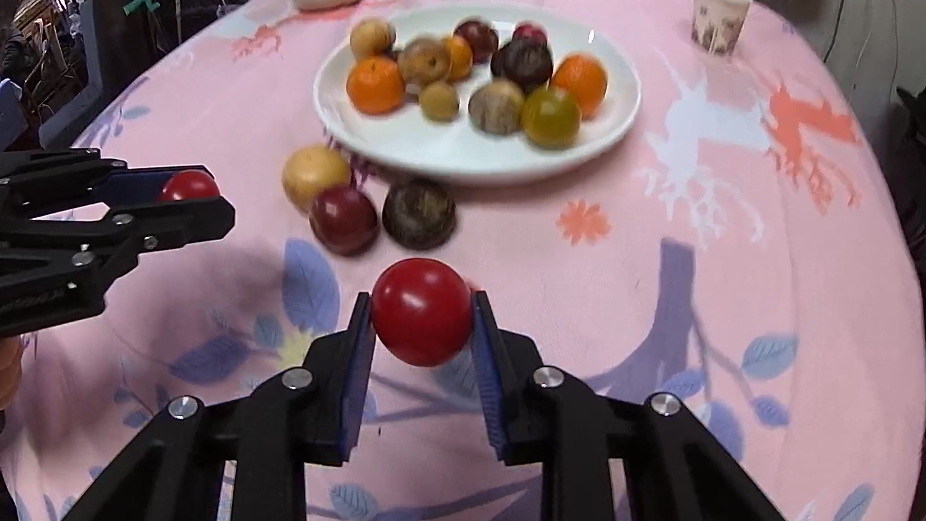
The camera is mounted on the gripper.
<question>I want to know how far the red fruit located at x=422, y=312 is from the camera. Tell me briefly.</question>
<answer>Measured from the camera, the red fruit located at x=422, y=312 is 0.107 m away.</answer>
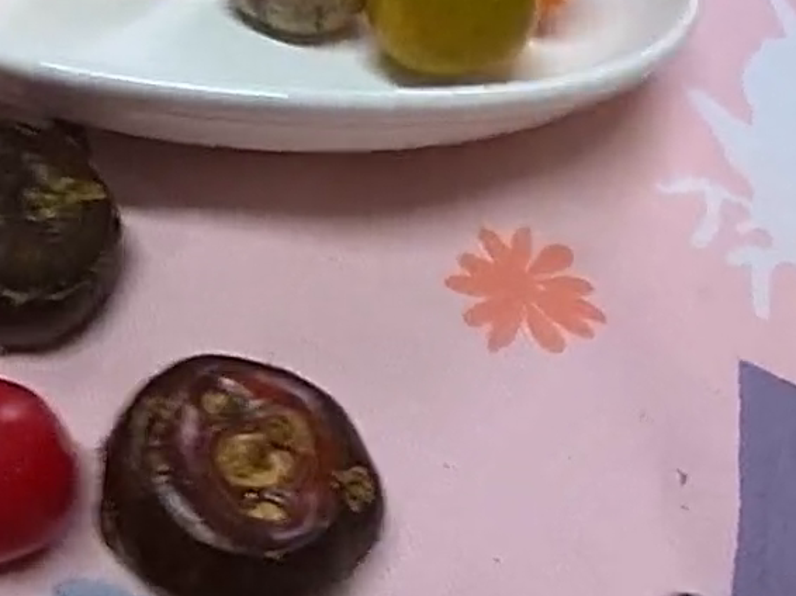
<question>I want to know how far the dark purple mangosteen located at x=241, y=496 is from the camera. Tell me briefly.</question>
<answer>Measured from the camera, the dark purple mangosteen located at x=241, y=496 is 0.119 m away.</answer>
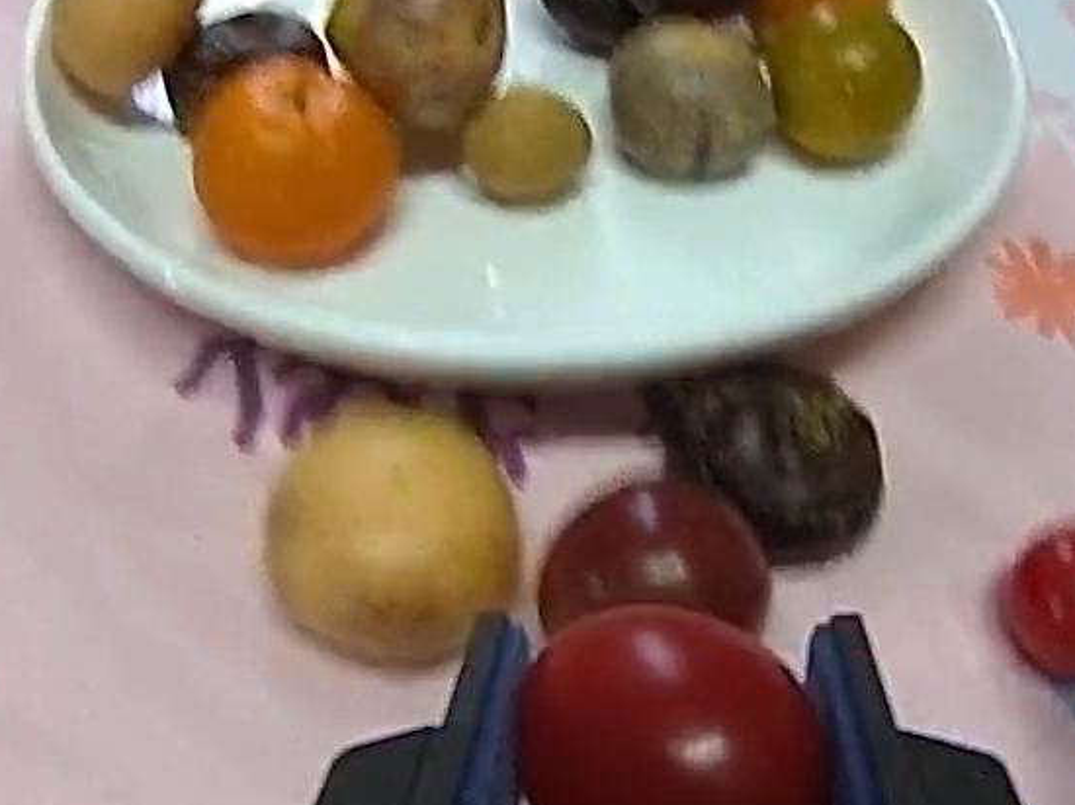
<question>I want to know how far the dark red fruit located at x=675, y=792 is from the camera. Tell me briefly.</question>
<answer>Measured from the camera, the dark red fruit located at x=675, y=792 is 0.100 m away.</answer>
